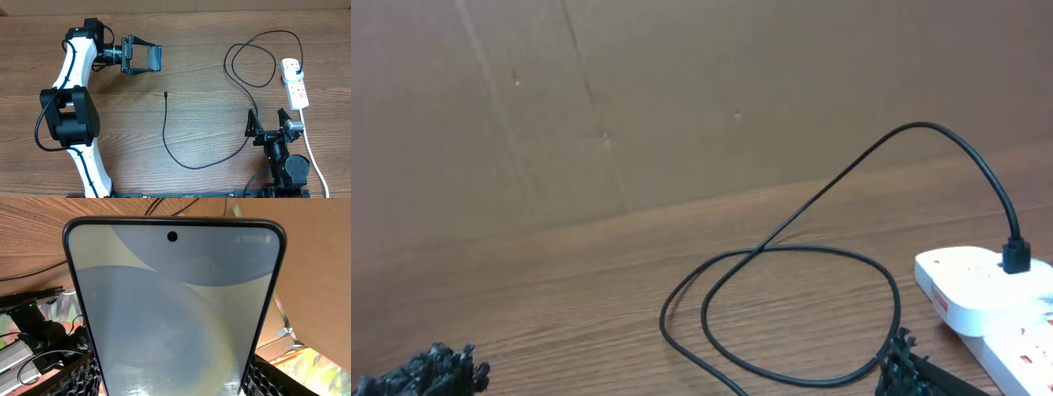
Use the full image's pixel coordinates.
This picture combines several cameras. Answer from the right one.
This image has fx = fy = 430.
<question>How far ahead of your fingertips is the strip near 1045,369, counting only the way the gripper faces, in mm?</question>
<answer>117 mm</answer>
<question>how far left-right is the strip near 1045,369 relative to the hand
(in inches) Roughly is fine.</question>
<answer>8 in right</answer>
